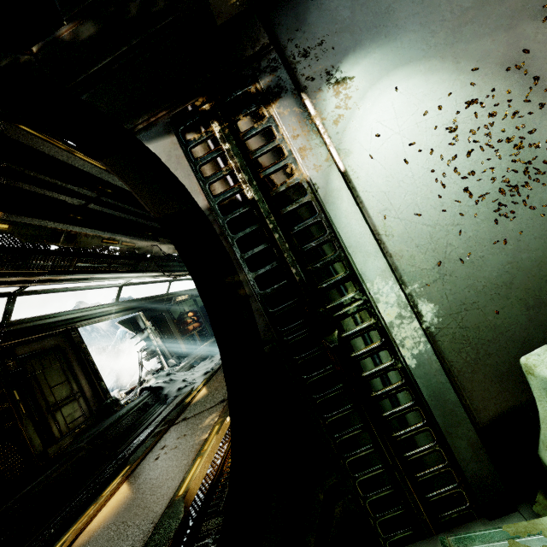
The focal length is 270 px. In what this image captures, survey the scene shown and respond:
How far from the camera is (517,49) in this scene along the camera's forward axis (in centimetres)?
144

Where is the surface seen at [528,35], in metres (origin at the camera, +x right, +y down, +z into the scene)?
(1.33, -1.25, 1.43)

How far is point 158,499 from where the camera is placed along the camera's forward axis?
3236mm

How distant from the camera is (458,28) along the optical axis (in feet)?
4.81

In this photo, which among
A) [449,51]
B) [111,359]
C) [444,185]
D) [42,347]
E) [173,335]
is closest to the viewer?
[444,185]

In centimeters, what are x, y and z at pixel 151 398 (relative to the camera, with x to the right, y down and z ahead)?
(-361, 371, 811)

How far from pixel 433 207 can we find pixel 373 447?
1.38 m

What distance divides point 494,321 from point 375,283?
0.66m

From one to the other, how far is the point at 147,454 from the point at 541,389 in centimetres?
563

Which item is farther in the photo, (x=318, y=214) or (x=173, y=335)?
(x=173, y=335)

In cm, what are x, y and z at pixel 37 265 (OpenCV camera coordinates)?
(-486, -17, 563)

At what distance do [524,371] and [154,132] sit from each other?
226cm

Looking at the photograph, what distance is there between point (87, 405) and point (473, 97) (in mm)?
9594

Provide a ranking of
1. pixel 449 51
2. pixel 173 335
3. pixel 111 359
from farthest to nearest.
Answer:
pixel 111 359, pixel 173 335, pixel 449 51

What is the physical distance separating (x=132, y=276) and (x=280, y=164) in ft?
29.8

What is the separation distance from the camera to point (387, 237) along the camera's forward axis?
1523 mm

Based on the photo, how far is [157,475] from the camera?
3834 millimetres

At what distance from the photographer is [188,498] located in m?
2.97

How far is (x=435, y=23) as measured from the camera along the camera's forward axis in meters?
1.48

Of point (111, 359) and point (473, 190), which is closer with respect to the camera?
point (473, 190)

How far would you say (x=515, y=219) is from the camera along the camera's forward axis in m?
1.45

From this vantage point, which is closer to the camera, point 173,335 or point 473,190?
point 473,190

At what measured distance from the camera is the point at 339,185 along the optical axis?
152 cm
